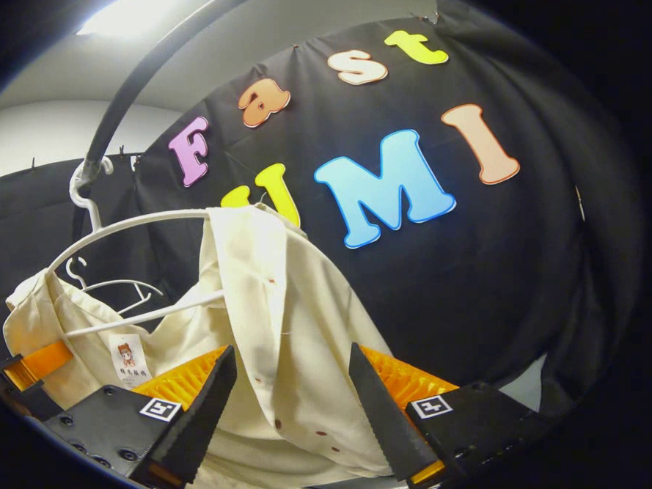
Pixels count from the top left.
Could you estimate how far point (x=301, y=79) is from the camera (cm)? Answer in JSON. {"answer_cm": 64.5}
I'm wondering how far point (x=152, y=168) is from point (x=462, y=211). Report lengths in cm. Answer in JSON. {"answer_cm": 137.0}
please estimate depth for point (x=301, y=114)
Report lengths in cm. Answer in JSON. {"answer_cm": 67.3}
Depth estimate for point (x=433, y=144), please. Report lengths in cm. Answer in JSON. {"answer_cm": 57.6}
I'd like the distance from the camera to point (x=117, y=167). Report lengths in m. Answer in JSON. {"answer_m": 0.886}
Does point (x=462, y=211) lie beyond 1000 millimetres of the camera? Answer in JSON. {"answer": false}
